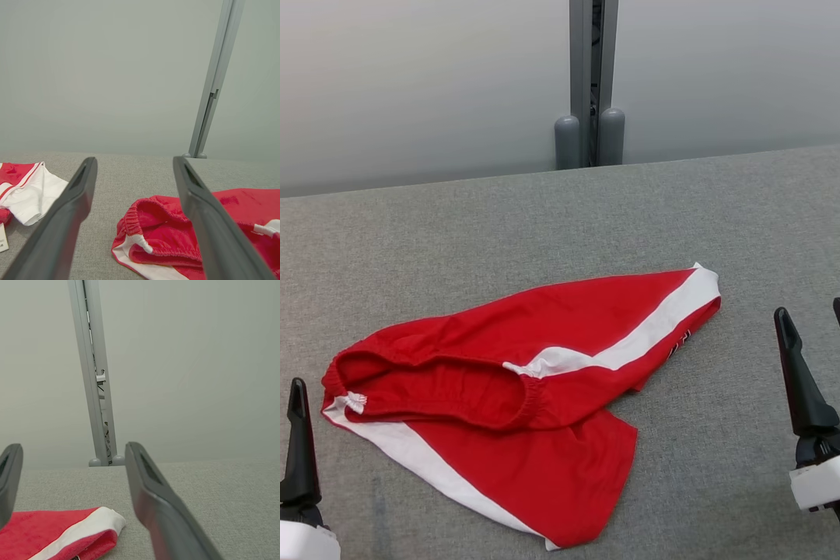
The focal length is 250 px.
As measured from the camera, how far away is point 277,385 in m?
0.739

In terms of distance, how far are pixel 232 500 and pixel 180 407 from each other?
390 millimetres

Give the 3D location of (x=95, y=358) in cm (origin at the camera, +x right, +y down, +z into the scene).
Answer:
(-11.8, -16.6, 67.0)

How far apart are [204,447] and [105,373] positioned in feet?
1.137

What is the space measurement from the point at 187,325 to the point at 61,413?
0.401m

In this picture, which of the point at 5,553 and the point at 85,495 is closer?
the point at 5,553

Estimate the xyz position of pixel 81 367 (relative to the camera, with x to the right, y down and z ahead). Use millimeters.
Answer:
(-157, -143, 670)

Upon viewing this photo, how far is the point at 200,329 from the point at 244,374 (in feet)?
0.531

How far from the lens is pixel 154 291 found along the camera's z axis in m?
0.622

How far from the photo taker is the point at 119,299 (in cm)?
62.1

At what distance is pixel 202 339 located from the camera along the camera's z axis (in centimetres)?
67.7

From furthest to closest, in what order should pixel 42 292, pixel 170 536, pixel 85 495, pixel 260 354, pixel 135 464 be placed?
pixel 260 354, pixel 42 292, pixel 85 495, pixel 135 464, pixel 170 536

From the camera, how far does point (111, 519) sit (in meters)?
0.281

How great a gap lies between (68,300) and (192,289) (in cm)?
29.7

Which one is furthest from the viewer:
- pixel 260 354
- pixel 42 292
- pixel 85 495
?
pixel 260 354

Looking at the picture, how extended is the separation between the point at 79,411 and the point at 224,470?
1.330 feet

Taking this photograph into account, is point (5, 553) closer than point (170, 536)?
No

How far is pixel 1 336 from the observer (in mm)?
609

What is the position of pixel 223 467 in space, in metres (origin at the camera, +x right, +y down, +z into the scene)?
(0.131, 0.077, 0.472)

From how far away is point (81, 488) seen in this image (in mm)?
400

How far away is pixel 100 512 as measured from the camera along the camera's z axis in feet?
0.935

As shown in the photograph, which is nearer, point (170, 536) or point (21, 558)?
point (170, 536)

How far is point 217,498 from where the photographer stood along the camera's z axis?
0.379 metres
